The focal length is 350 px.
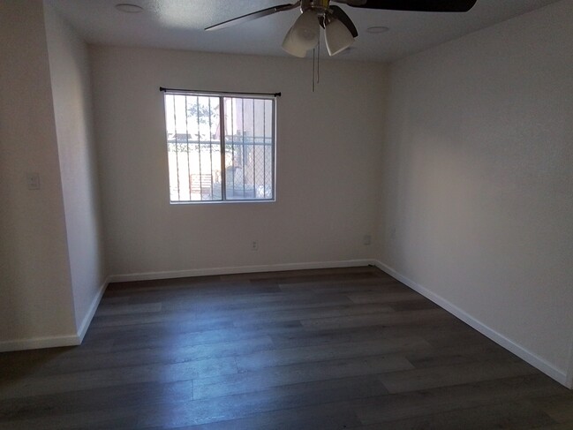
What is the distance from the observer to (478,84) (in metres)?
2.79

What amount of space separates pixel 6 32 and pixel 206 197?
2.14 metres

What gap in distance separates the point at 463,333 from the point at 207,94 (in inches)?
128

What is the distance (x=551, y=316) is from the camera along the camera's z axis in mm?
2299

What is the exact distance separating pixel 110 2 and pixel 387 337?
10.1 feet

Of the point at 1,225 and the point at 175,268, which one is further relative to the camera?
the point at 175,268

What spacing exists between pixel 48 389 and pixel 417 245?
3.24 m

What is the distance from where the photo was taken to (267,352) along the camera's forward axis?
2.53 meters

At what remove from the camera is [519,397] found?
210 centimetres

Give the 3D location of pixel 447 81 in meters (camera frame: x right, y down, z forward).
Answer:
(1.41, -1.17, 3.11)

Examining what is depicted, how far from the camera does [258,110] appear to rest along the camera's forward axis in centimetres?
389

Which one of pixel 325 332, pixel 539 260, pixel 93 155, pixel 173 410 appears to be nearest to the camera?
pixel 173 410

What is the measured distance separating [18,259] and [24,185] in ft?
1.66

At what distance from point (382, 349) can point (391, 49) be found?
2716 millimetres

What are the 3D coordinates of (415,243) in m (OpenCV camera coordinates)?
(1.33, 0.29, 3.67)

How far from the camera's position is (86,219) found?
3039 millimetres

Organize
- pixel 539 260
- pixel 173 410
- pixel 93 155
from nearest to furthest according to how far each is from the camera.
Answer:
1. pixel 173 410
2. pixel 539 260
3. pixel 93 155

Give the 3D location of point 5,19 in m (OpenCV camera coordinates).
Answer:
(-1.72, -1.19, 2.17)

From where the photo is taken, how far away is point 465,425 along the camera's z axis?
6.17ft

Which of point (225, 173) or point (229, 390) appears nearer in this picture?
point (229, 390)

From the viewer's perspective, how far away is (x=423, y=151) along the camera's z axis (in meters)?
3.46

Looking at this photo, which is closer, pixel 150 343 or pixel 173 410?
pixel 173 410

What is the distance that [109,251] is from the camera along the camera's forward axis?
12.2 ft
